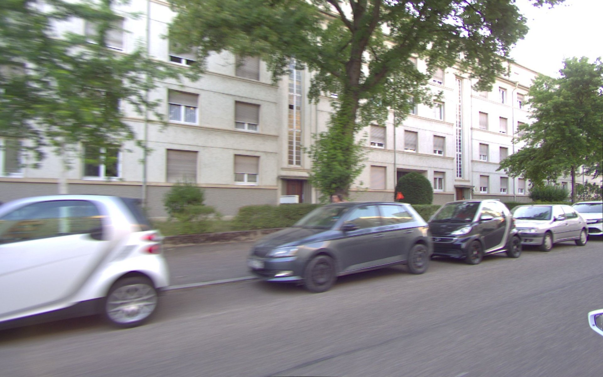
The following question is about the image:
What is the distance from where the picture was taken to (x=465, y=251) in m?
7.25

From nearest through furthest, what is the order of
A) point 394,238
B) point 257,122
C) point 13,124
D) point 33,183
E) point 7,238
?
1. point 7,238
2. point 394,238
3. point 13,124
4. point 33,183
5. point 257,122

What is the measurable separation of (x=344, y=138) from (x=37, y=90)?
8.52m

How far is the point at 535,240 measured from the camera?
9.36 metres

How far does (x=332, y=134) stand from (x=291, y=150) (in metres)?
9.19

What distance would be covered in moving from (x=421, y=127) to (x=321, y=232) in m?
23.6

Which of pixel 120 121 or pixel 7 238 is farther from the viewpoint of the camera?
pixel 120 121

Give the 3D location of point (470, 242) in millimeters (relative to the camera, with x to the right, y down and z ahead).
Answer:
(3998, 1181, 7419)

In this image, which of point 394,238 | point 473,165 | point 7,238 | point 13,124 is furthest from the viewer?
point 473,165

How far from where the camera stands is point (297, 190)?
67.3 ft

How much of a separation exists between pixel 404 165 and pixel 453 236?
59.9 feet

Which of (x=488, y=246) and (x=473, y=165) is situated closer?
(x=488, y=246)

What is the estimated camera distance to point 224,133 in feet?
57.4

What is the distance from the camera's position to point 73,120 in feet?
22.7

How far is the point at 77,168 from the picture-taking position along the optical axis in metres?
14.0

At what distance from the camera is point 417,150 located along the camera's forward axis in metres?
25.6

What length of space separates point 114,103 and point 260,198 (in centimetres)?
1053

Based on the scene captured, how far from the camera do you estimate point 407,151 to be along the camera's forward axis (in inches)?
987

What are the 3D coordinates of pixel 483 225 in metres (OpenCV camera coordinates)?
(4.47, 0.82, 7.68)

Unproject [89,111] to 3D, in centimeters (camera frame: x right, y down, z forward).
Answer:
(-503, -178, 725)

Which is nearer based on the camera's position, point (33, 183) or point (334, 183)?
point (334, 183)

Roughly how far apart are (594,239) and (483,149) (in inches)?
849

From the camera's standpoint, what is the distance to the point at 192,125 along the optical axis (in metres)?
16.6
